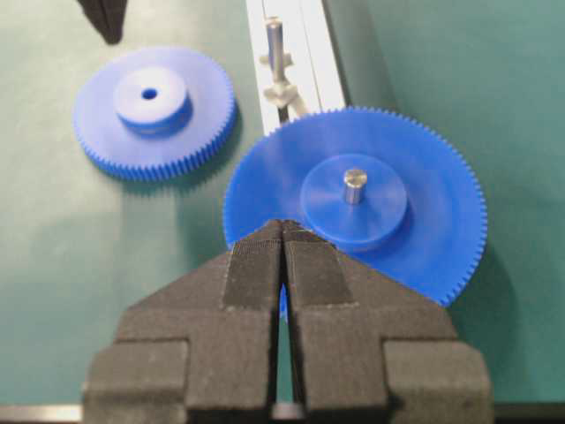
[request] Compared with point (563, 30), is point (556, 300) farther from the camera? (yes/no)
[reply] No
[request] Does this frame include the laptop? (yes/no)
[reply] No
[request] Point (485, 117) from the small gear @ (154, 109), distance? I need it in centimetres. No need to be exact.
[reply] 24 cm
